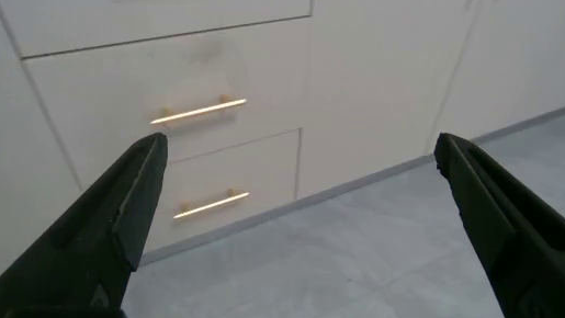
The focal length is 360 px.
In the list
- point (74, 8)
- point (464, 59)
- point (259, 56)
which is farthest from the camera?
point (464, 59)

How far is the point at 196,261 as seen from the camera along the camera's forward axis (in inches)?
29.58

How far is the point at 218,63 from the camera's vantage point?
532mm

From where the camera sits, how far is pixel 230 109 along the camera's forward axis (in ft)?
1.955

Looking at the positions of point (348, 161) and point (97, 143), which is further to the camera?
point (348, 161)

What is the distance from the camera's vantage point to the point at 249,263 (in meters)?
0.760

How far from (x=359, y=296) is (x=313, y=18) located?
54.8 cm

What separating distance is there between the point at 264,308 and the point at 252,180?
252 mm

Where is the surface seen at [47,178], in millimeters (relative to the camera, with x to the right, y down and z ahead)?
(-337, 27, 506)

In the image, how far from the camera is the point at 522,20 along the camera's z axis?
33.43 inches

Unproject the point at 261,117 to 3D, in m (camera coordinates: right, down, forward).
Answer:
(-0.037, -0.074, 0.642)

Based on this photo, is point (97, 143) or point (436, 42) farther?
point (436, 42)

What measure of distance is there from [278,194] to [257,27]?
0.390 metres

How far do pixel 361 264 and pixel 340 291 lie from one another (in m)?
0.077

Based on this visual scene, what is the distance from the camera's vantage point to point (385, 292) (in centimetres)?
75.4

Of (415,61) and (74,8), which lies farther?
(415,61)

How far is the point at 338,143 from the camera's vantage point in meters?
0.802

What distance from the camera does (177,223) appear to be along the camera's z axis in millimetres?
697

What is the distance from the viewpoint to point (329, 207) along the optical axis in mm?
872

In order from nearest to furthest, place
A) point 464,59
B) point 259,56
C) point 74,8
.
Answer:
point 74,8, point 259,56, point 464,59

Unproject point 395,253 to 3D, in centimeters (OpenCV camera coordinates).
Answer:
(25.2, 21.2, 80.6)

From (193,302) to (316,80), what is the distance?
484mm

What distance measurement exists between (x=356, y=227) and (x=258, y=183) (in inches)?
10.42
